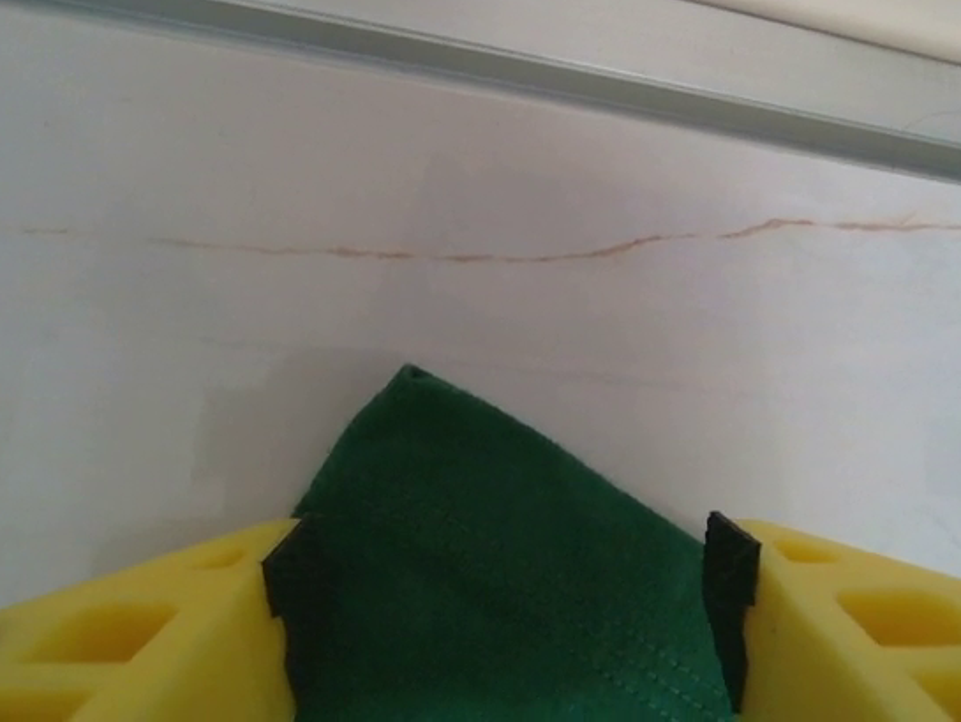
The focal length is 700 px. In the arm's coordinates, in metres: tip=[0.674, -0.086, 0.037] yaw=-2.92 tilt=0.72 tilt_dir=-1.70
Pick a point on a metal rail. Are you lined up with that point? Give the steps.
Metal rail: pixel (499, 60)
Where the gripper would land if lowered vertically: (501, 550)
Offset right in the picture ≈ 0.001 m
Offset up in the picture ≈ 0.078 m
Picture right, in the arm's axes = (cos(yaw), sin(yaw)) = (cos(-2.92), sin(-2.92)) = (-0.976, -0.220)
Picture up, in the arm's axes = (-sin(yaw), cos(yaw)) = (0.220, -0.976)
Move = offset right × picture right + offset up × picture up = 0.001 × (-0.976, -0.220) + 0.078 × (0.220, -0.976) = (0.016, -0.076) m
Target = tip + move = (0.674, -0.086) + (0.016, -0.076) = (0.690, -0.162) m
Distance to move = √(0.016² + (-0.076)²) = 0.078 m
Lined up (within 0.02 m)? 0.078 ≥ 0.02, so no
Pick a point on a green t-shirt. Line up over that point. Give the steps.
Green t-shirt: pixel (480, 546)
Where the gripper would land if lowered vertically: (501, 550)
Offset right in the picture ≈ -0.003 m
Offset up in the picture ≈ 0.001 m
Picture right, in the arm's axes = (cos(yaw), sin(yaw)) = (cos(-2.92), sin(-2.92)) = (-0.976, -0.220)
Picture up, in the arm's axes = (-sin(yaw), cos(yaw)) = (0.220, -0.976)
Move = offset right × picture right + offset up × picture up = -0.003 × (-0.976, -0.220) + 0.001 × (0.220, -0.976) = (0.003, 0.000) m
Target = tip + move = (0.674, -0.086) + (0.003, 0.000) = (0.677, -0.086) m
Distance to move = √(0.003² + 0.000²) = 0.003 m
Lined up already (within 0.02 m)? 0.003 < 0.02, so yes
